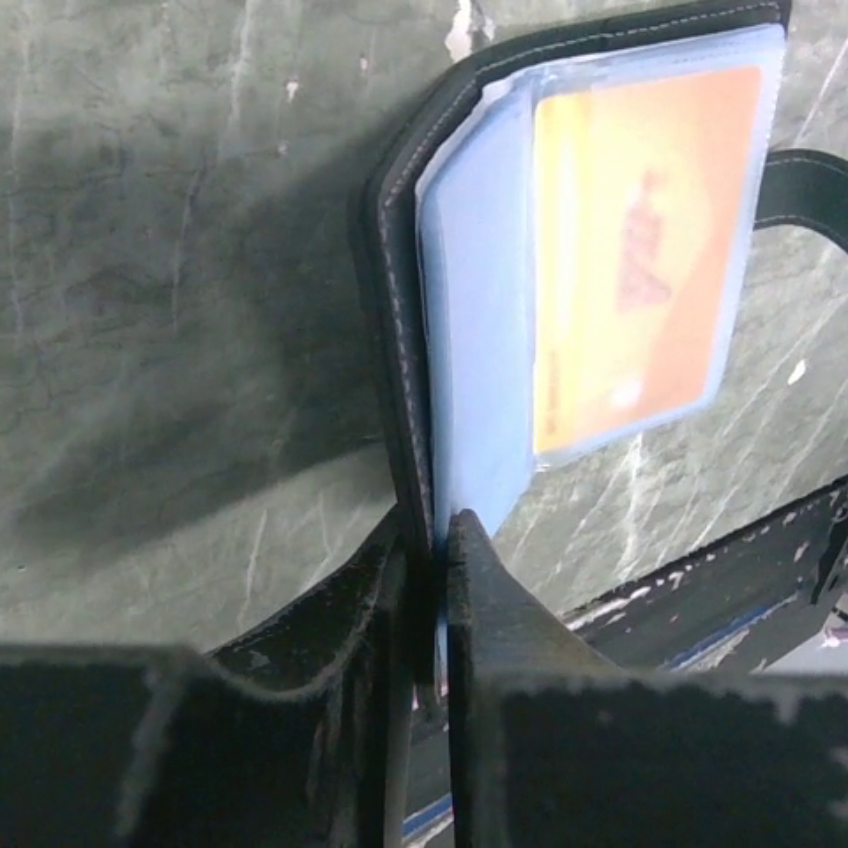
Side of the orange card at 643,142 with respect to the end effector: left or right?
right

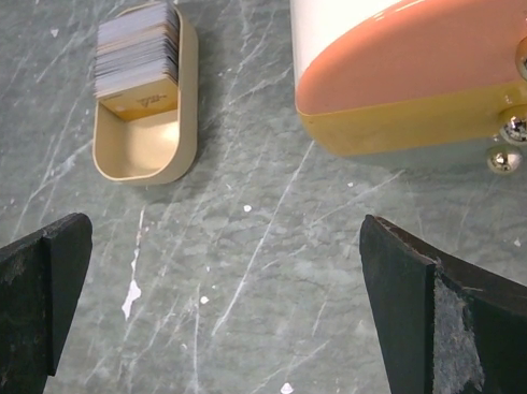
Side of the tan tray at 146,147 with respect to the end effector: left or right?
left

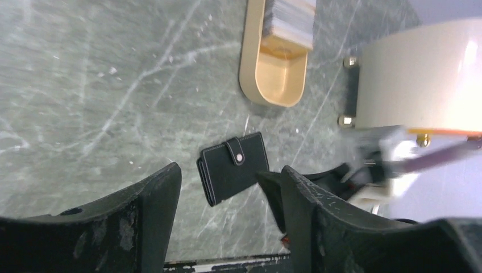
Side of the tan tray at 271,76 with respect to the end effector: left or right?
right

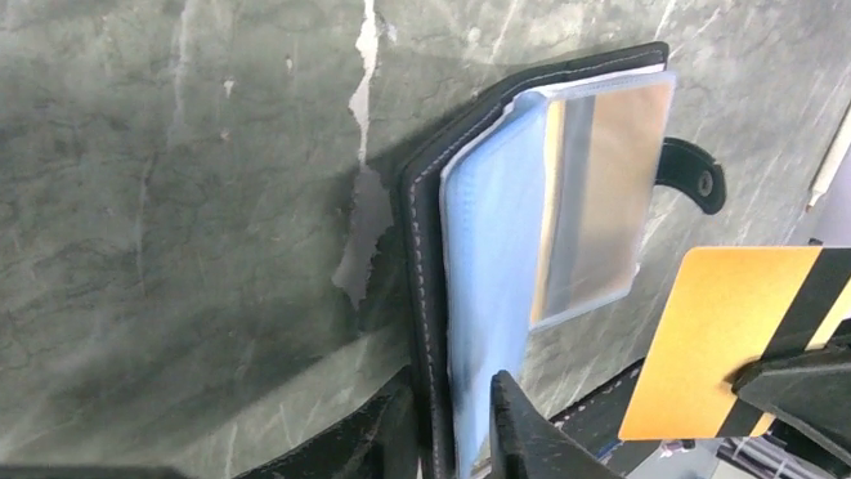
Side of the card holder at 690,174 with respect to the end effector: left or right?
right

